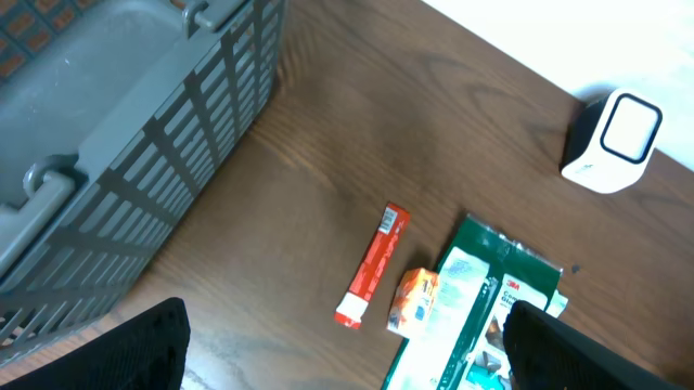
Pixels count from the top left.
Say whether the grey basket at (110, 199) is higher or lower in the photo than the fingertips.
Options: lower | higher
higher
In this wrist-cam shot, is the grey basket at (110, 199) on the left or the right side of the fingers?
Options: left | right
left
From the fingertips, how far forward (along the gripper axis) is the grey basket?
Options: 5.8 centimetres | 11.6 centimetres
11.6 centimetres
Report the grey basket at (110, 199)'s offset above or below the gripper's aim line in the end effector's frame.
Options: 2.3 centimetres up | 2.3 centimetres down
2.3 centimetres down
